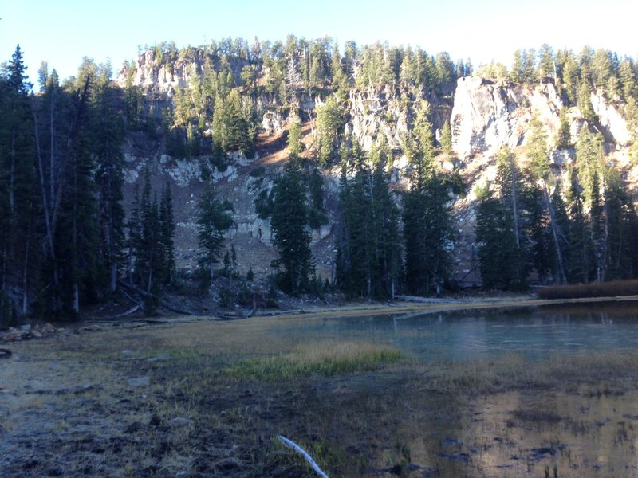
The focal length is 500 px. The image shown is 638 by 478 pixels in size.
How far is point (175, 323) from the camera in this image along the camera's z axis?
37156 mm

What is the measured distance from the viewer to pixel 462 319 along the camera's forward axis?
3200 cm

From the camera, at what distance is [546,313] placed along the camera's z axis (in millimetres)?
34469

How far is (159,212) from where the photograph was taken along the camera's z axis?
195ft

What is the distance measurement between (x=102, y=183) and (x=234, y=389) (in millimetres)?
38817

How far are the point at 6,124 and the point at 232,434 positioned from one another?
124 feet

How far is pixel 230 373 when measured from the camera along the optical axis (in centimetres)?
1419

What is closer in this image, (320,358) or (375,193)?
(320,358)

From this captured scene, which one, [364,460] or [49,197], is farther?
[49,197]

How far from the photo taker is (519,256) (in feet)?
200

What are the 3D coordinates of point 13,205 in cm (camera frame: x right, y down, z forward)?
(-2082, -225, 3394)

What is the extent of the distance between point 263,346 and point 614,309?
2730 centimetres

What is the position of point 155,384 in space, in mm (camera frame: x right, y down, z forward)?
(-4163, 3697, 12664)

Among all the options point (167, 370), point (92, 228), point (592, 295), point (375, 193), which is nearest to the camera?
point (167, 370)

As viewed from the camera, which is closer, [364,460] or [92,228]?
[364,460]

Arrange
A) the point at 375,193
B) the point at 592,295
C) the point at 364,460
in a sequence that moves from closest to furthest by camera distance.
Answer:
the point at 364,460, the point at 592,295, the point at 375,193

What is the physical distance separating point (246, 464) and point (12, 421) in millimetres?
5144

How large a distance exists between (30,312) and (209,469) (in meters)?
32.8

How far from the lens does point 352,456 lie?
23.1 ft

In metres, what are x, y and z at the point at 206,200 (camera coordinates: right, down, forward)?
(-14.00, -4.83, 62.31)

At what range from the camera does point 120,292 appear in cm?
4319

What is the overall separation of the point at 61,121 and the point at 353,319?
27720 millimetres

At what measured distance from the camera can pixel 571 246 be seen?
64.7 m
